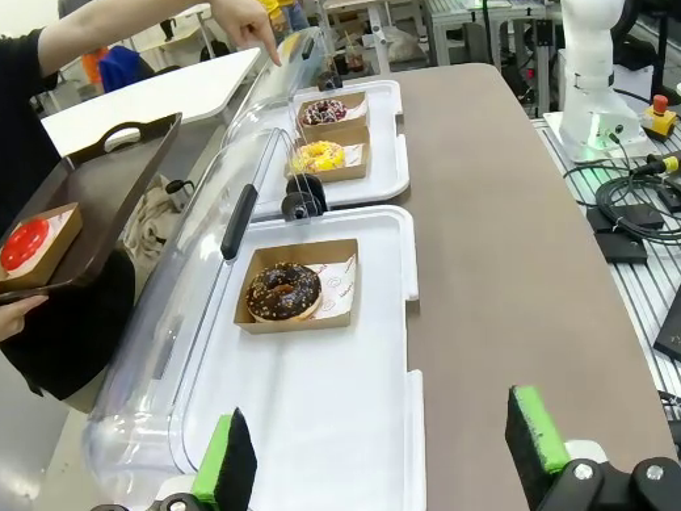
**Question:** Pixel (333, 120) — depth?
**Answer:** about 89.7 centimetres

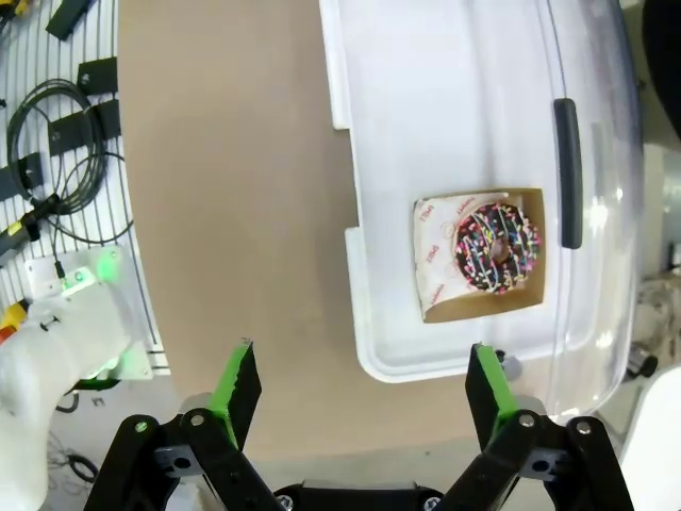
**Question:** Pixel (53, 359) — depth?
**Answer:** about 38.1 centimetres

